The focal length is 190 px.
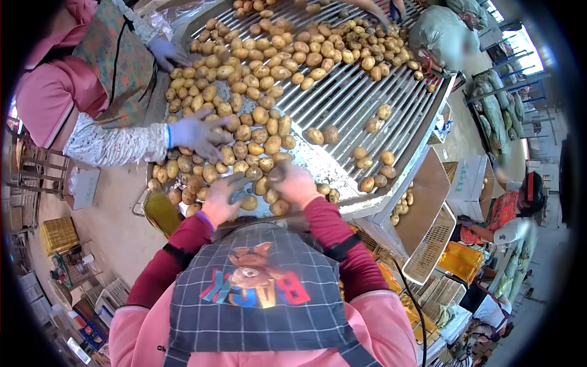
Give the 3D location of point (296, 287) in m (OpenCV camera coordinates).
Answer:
(0.011, 0.143, 0.223)

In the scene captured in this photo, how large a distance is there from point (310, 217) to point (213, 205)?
217 mm

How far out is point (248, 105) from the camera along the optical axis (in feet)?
1.77

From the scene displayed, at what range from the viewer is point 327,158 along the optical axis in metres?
0.57

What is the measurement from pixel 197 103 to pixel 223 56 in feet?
0.56

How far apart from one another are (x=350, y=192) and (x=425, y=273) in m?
0.96

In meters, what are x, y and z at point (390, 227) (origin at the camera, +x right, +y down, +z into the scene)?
(0.358, 0.165, 0.573)

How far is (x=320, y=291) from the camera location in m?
0.22

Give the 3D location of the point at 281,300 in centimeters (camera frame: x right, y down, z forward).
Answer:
(-0.8, 15.0, 20.1)

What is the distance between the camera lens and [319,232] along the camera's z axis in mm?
401

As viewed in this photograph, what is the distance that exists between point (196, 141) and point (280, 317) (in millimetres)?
447

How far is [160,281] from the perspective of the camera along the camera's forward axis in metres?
0.26

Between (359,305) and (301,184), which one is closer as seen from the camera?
(359,305)

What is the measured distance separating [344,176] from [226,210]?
36.7 cm

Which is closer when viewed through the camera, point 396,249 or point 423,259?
point 396,249

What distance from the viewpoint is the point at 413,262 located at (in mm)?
1027

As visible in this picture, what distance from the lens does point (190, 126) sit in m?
0.43

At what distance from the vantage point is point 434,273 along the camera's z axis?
124.5 centimetres

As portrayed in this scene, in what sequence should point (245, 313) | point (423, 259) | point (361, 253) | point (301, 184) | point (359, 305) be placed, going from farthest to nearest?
point (423, 259)
point (301, 184)
point (361, 253)
point (359, 305)
point (245, 313)

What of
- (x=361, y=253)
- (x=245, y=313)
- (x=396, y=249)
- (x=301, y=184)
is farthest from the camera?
(x=396, y=249)

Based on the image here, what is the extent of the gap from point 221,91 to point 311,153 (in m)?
0.35

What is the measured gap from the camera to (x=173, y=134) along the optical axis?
39.7 centimetres

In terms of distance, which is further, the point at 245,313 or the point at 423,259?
the point at 423,259
